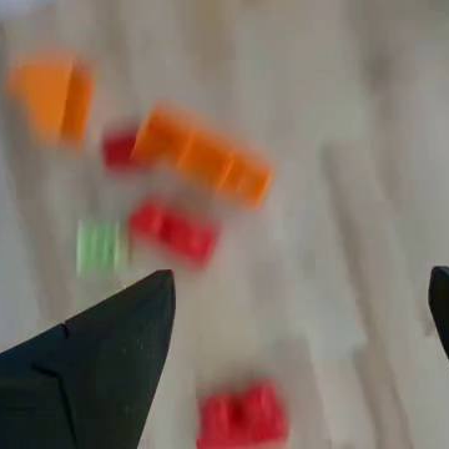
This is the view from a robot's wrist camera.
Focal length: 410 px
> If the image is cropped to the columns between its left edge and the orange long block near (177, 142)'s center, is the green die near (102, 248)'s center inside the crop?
Yes.
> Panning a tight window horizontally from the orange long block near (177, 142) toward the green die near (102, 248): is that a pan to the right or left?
Left.
